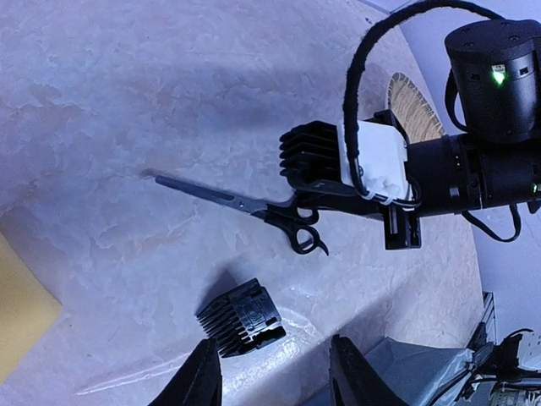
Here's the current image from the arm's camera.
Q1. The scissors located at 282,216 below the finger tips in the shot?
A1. no

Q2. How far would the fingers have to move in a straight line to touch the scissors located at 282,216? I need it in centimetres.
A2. around 16.8cm

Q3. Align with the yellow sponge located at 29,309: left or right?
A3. left

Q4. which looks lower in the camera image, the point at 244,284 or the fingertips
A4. the fingertips

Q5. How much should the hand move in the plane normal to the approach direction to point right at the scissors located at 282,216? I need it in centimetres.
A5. right by 0.9cm and down by 3.6cm

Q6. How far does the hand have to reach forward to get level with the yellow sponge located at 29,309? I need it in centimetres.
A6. around 2.0cm

